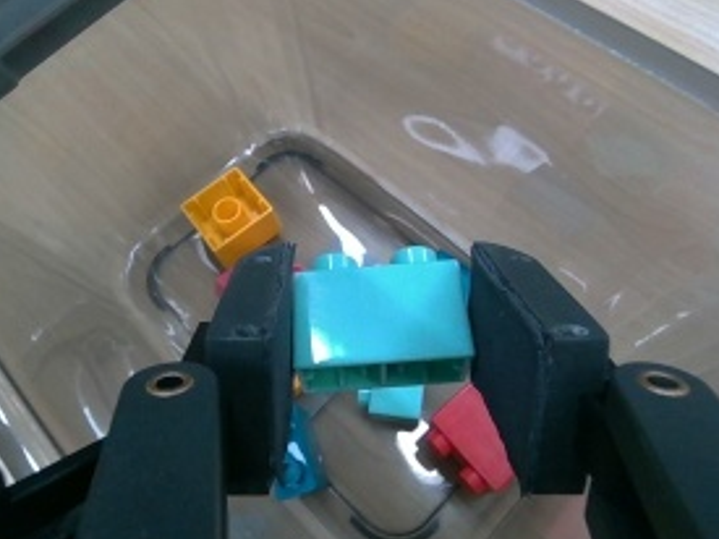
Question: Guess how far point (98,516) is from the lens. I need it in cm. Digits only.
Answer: 5

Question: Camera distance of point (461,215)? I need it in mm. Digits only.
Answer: 248

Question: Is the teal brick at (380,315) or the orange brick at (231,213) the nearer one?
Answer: teal brick

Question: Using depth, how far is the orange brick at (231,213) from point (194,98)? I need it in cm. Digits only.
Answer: 5

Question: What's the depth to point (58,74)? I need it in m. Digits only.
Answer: 0.20

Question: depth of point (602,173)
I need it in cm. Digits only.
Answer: 17

